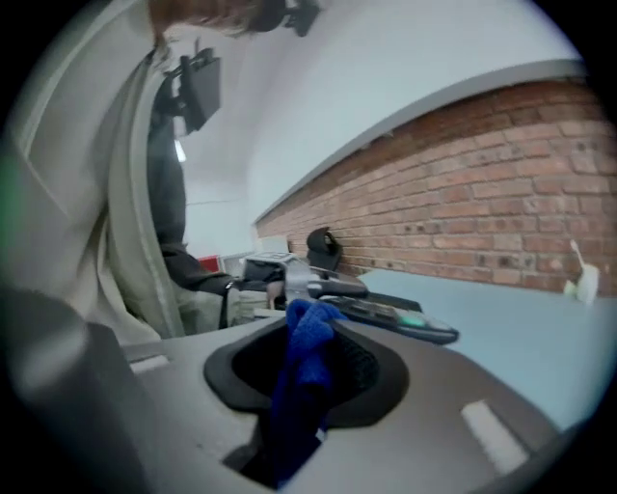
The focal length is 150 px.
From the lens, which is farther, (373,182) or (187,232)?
(187,232)

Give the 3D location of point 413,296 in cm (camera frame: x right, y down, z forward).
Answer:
(35.2, 17.2, 42.2)

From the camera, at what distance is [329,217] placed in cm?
109.4

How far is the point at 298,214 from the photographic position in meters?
1.51

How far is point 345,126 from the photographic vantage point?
62.0 centimetres

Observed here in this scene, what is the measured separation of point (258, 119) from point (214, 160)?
184.2cm

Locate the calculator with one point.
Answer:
(390, 316)

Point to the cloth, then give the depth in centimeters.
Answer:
[307, 363], 7.5 centimeters

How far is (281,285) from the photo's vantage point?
0.627ft

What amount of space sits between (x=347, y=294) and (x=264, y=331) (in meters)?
0.15

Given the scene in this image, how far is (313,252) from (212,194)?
3.28m

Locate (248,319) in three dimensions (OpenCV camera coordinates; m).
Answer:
(-0.068, 0.081, 0.143)

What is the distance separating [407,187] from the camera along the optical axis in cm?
56.6

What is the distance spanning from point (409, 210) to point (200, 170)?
4157mm

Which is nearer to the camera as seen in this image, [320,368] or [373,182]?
[320,368]

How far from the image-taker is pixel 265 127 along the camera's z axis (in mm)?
1565

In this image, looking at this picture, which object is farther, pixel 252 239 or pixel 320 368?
pixel 252 239

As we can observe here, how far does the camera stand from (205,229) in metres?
3.00

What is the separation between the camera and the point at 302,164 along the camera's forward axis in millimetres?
1029
